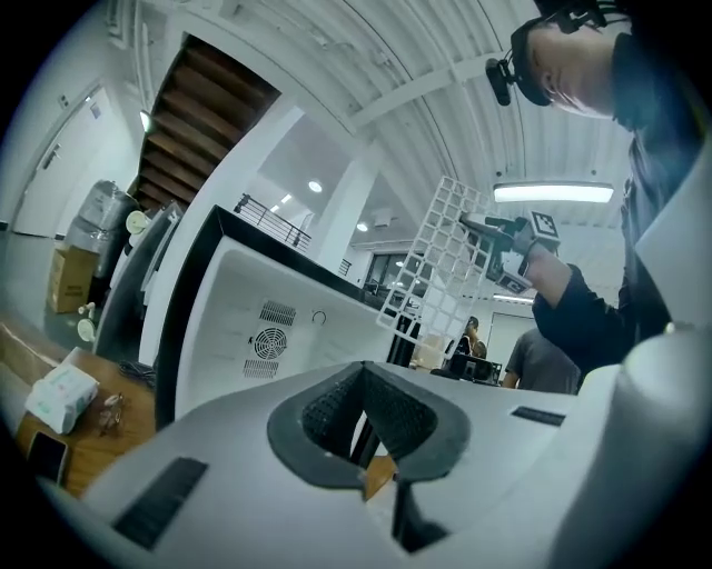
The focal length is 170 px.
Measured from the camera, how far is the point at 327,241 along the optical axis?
3.954ft

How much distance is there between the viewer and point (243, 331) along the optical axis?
1.075ft

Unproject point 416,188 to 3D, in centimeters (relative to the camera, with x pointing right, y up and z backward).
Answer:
(77.1, 124.3, -199.6)

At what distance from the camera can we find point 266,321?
370 millimetres

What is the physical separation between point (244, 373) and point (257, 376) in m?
0.037

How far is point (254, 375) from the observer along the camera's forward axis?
351mm

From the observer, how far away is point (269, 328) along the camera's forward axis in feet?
1.230

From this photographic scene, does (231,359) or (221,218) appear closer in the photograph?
(221,218)

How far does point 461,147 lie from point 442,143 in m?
0.192

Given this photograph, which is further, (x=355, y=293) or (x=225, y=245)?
(x=355, y=293)

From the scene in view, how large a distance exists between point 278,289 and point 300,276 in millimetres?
224

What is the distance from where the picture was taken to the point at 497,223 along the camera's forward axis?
0.827 ft

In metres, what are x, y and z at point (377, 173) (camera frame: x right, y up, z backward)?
(0.213, 1.199, -1.669)

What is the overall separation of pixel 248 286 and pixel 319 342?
0.901 ft

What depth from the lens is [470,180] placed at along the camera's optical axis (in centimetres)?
155.3

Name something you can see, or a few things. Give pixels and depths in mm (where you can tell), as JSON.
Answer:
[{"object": "fridge", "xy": [255, 322], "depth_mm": 349}, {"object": "raised shelf", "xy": [444, 256]}]

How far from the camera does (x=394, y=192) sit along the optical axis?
186.6 centimetres

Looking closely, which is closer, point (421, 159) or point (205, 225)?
point (205, 225)
